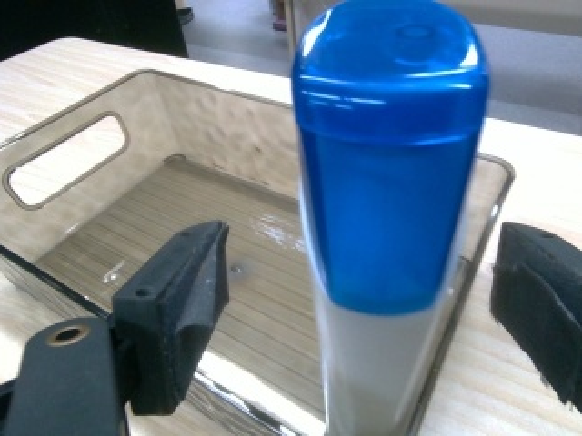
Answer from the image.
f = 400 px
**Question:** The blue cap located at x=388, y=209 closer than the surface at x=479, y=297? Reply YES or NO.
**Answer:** YES

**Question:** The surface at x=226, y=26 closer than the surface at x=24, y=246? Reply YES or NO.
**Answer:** NO

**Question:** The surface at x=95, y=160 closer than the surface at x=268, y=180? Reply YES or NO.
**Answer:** NO

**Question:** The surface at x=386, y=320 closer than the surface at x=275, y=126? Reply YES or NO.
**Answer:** YES

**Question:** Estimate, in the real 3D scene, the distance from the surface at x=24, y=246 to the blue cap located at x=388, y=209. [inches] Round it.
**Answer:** 11in

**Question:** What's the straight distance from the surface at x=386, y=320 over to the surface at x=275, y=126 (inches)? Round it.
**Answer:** 8in

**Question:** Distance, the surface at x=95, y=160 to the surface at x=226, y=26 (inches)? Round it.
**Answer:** 87in

